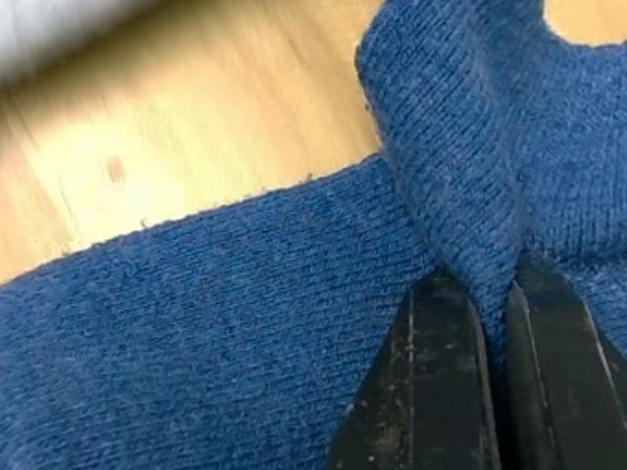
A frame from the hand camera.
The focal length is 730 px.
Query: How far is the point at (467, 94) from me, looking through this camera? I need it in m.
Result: It's about 0.095 m away.
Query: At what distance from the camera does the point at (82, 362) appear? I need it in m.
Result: It's 0.103 m away.
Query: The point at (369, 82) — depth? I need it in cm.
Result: About 9.9 cm from the camera.
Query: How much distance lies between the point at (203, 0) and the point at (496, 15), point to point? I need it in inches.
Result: Around 2.3 in, point to point.
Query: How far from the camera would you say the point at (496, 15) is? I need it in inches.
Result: The point at (496, 15) sits about 3.9 in away.
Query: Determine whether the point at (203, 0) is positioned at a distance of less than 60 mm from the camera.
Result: No.
